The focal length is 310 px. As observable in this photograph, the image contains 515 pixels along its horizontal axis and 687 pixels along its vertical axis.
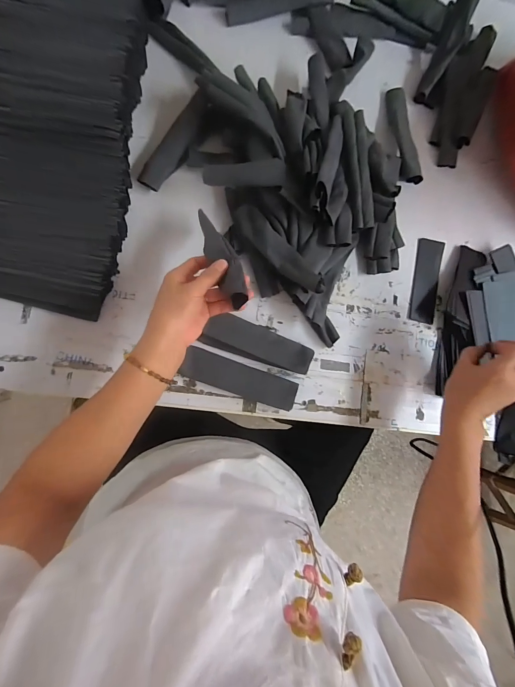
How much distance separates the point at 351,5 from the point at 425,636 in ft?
2.978

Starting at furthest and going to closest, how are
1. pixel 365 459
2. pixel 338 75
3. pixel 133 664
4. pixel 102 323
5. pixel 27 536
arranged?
pixel 365 459 > pixel 338 75 > pixel 102 323 > pixel 27 536 > pixel 133 664

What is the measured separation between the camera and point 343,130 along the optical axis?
0.488m

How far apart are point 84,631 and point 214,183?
1.633ft

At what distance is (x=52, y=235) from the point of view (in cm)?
47.6

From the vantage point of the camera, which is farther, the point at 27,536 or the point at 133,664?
the point at 27,536

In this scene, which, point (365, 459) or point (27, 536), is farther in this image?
point (365, 459)

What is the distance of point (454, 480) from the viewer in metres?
0.400

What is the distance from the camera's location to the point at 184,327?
0.372 metres

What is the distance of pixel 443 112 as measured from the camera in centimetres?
56.1

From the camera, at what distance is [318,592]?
0.236 m

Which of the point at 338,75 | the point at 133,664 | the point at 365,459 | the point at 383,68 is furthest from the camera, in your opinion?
the point at 365,459

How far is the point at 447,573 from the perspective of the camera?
37.1cm

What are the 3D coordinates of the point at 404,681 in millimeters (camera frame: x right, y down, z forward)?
(112, 257, 238)

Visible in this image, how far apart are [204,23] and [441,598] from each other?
91.8 centimetres

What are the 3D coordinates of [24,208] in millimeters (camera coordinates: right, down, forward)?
(-342, -198, 458)

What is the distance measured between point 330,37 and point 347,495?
4.639 feet

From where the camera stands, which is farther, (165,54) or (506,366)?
(165,54)

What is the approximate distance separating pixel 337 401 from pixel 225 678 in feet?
1.246

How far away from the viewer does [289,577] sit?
0.775ft

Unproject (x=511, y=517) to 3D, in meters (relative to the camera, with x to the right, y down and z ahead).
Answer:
(1.022, 0.702, 1.255)

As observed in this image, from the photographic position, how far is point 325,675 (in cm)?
19.8

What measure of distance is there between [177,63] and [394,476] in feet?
4.854
